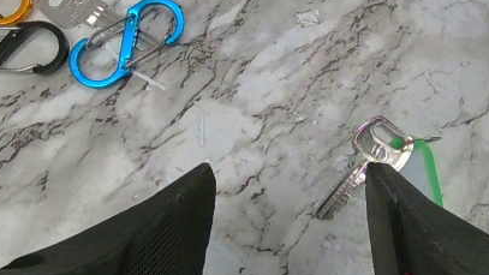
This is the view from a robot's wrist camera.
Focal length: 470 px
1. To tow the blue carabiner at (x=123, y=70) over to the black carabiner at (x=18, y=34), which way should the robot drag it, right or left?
Left
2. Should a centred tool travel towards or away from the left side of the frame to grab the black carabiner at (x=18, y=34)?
Towards
